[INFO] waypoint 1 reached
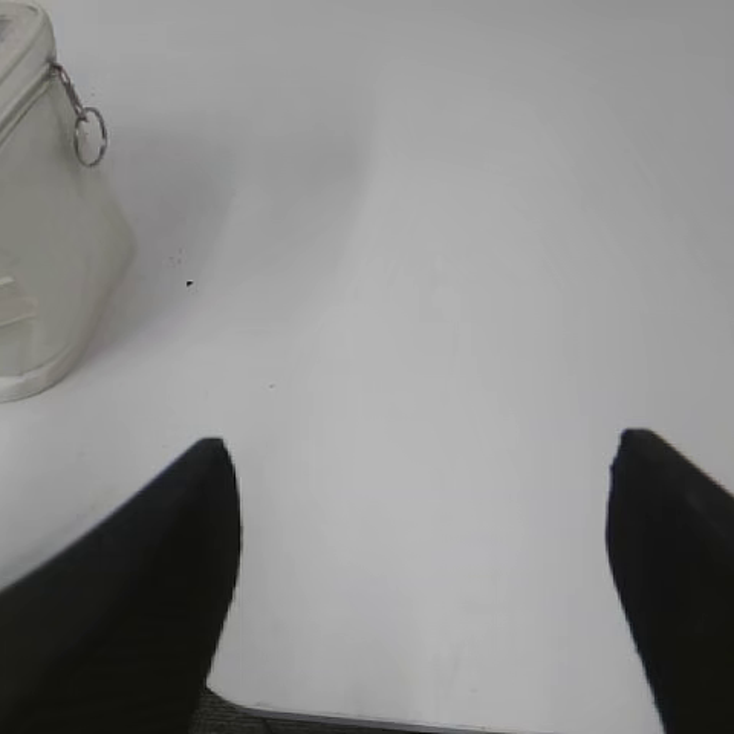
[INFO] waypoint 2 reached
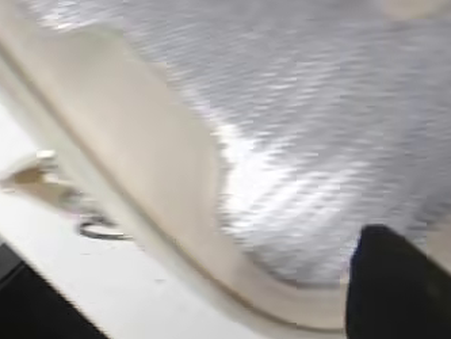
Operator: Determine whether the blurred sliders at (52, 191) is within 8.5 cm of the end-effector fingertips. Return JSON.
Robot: {"answer": false}
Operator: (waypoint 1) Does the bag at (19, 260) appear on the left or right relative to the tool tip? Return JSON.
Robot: {"answer": "left"}
